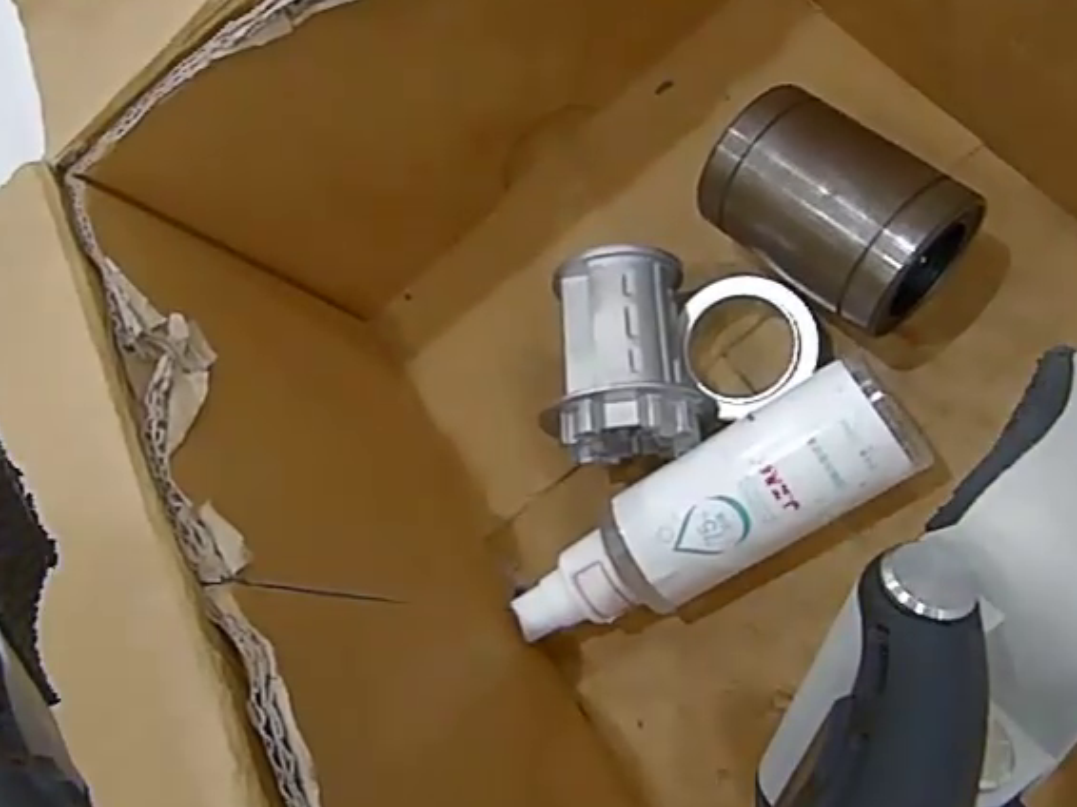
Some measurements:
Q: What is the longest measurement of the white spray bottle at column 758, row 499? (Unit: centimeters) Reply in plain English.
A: The maximum extent of the white spray bottle at column 758, row 499 is roughly 13.9 centimeters.
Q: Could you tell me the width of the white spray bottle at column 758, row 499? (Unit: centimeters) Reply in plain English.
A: From the image, the width of the white spray bottle at column 758, row 499 is estimated at 3.9 centimeters.
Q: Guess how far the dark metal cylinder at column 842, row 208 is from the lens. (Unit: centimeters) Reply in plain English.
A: Along the camera's viewing axis, the dark metal cylinder at column 842, row 208 is 27.0 centimeters out.
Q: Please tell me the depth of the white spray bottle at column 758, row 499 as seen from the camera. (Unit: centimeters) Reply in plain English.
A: From the lens, the white spray bottle at column 758, row 499 is about 27.0 centimeters away.
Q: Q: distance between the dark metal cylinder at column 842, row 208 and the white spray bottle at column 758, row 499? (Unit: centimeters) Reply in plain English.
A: From the dark metal cylinder at column 842, row 208 to the white spray bottle at column 758, row 499 it is 9.0 centimeters.
